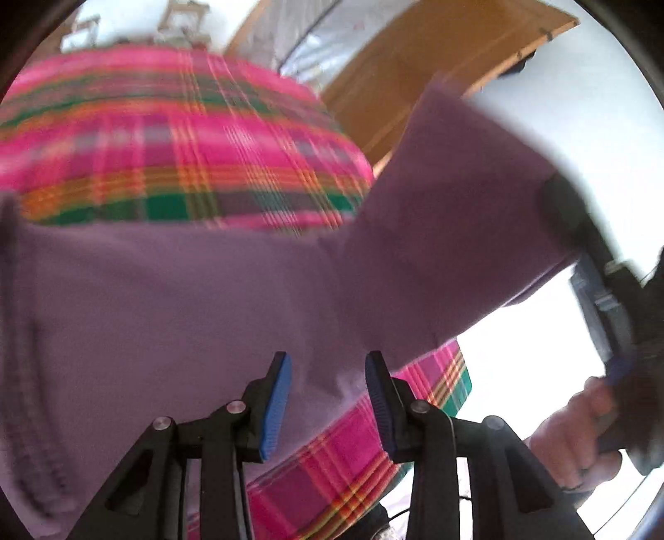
Q1. Okay, the surface at column 377, row 146 versus the surface at column 339, row 116: which one's closer to the camera?
A1. surface at column 377, row 146

Q2. How much distance separates the camera from the surface at column 267, row 103 (mm)?
A2. 320

Q3. Next: depth of the surface at column 346, row 126 minus depth of the surface at column 302, row 173. Answer in mm.
A3. 984

Q4. Tell me if the surface at column 340, row 182 is beyond 550 mm from the camera.
A4. no

Q5. The surface at column 124, row 238 is how far from the camera (mm)?
A5. 117

